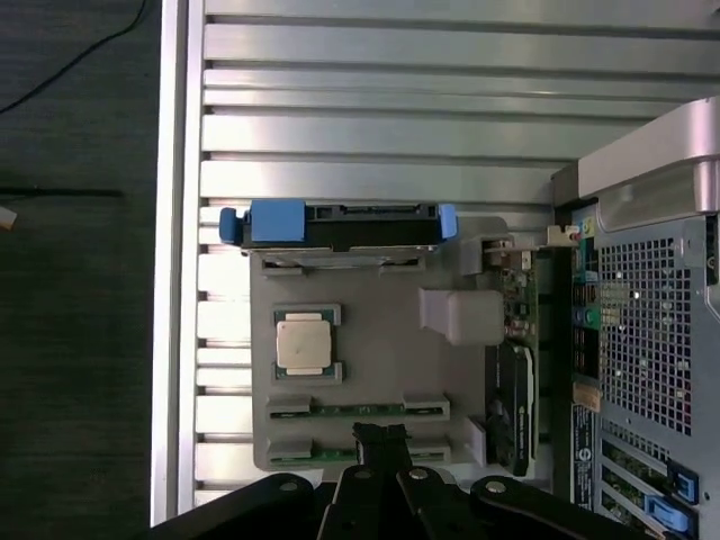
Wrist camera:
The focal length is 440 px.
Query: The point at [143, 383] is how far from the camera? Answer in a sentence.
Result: Relative to the camera, the point at [143, 383] sits at a depth of 1196 millimetres.
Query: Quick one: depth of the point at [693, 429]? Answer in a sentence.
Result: The camera sees the point at [693, 429] at a depth of 236 millimetres.
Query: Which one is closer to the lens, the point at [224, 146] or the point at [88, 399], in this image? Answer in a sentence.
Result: Of the point at [224, 146] and the point at [88, 399], the camera is closer to the point at [224, 146].
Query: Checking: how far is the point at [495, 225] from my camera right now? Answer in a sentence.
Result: In this image, the depth of the point at [495, 225] is roughly 377 millimetres.
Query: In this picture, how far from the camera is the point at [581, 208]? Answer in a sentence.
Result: Judging by eye, the point at [581, 208] is 353 millimetres from the camera.
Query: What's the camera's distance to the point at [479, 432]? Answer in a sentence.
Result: The point at [479, 432] has a depth from the camera of 341 millimetres.
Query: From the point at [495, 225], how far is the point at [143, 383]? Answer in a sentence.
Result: The distance separating the point at [495, 225] and the point at [143, 383] is roughly 1130 millimetres.
